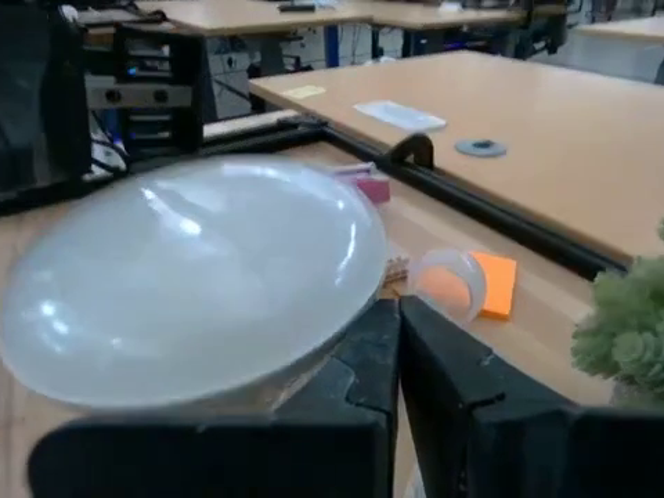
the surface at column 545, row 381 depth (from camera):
27.8 cm
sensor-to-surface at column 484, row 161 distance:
60.5 cm
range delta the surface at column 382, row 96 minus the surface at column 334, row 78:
-15.2 cm
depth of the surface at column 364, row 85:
101.3 cm
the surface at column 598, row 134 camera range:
69.1 cm
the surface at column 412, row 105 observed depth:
85.6 cm
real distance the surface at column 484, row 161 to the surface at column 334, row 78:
58.8 cm
